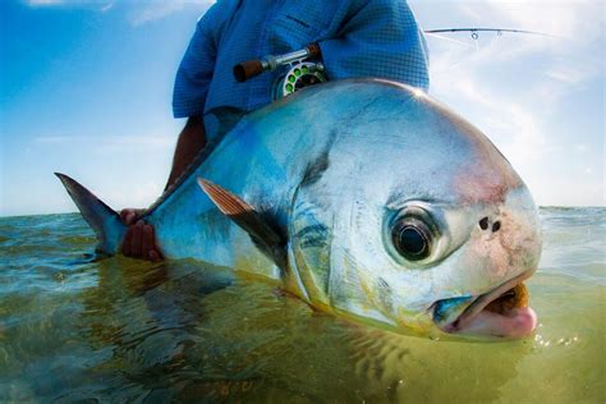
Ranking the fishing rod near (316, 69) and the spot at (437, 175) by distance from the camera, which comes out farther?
fishing rod near (316, 69)

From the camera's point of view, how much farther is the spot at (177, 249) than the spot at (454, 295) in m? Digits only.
0.87

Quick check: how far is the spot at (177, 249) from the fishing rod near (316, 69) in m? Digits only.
0.80

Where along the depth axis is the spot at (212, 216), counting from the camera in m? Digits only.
2.10

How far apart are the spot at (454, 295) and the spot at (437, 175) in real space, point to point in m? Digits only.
0.25

